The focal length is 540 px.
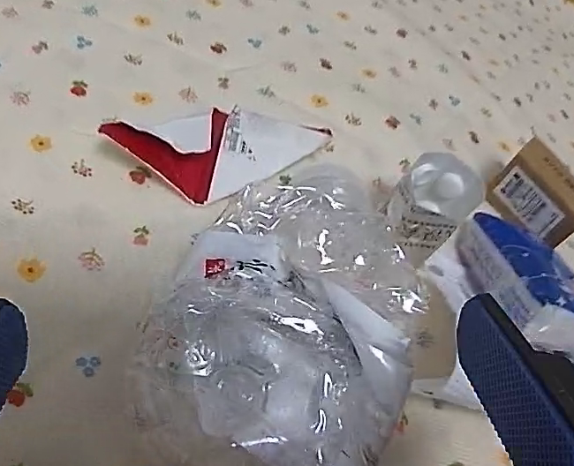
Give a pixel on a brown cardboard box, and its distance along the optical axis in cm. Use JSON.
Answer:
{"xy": [548, 190], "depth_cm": 22.8}

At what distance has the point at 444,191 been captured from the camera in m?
0.18

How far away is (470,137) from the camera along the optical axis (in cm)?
27.9

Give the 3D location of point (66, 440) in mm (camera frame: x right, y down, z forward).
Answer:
(-57, 58, 130)

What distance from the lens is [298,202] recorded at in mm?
163

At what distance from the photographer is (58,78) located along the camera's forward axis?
0.19 meters

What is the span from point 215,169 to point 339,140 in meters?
0.07

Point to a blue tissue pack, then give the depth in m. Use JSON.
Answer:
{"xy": [531, 282], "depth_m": 0.174}

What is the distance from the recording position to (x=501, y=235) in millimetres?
208

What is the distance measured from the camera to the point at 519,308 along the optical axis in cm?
17.3

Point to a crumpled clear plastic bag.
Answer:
[283, 344]

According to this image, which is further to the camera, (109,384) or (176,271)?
(176,271)

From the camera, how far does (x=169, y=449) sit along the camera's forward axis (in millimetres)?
140

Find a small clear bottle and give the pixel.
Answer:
(434,194)

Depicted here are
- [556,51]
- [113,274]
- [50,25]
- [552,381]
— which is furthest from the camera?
[556,51]

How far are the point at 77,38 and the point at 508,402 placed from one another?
8.21 inches

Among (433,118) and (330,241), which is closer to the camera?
(330,241)

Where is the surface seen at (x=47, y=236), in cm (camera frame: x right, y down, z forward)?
(-7.5, 0.3, 15.9)

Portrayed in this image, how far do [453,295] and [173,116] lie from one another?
0.430 ft

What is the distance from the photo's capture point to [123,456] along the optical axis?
5.29 inches

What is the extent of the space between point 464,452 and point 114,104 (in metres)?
0.18
